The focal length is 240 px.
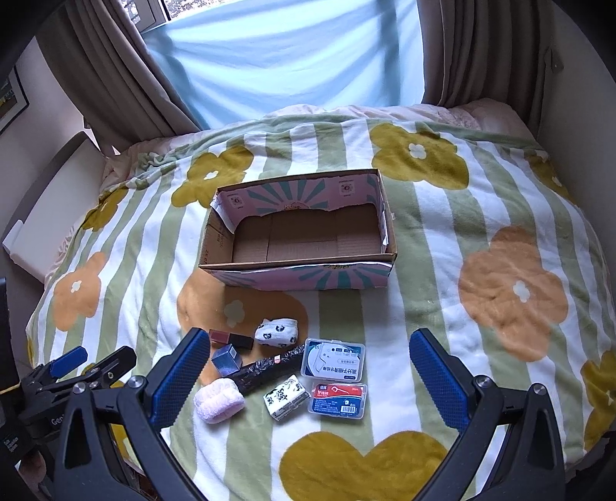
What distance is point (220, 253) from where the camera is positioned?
0.40m

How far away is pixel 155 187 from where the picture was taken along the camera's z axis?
639mm

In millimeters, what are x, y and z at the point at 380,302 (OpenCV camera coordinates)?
(121, 67, 382)

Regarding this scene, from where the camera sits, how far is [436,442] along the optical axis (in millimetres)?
232

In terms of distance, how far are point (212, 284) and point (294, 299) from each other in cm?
16.9

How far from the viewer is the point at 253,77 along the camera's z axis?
81.3 cm

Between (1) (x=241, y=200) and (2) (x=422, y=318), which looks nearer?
(2) (x=422, y=318)

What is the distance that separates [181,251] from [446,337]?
1.843 feet

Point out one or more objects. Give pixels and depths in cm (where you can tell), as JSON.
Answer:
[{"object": "white printed pack", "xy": [287, 397], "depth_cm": 29.8}, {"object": "long black roll", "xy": [270, 368], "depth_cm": 33.1}, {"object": "striped flowered blanket", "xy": [501, 293], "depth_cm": 33.7}, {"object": "blue cube", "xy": [226, 360], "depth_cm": 33.8}, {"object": "empty pink-and-teal cardboard box", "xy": [300, 247], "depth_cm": 42.8}, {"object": "window", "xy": [285, 58]}]

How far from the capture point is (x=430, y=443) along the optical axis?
233 mm

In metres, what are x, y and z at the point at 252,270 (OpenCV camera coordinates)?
(-0.081, 0.012, 0.336)

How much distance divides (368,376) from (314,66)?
1.10 meters

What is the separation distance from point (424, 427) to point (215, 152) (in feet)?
2.77

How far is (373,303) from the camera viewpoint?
15.14 inches

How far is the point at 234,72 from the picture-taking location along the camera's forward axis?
781 millimetres

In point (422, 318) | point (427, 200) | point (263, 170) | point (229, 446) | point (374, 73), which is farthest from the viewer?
point (374, 73)

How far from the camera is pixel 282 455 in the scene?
253 millimetres

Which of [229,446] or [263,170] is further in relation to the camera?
[263,170]
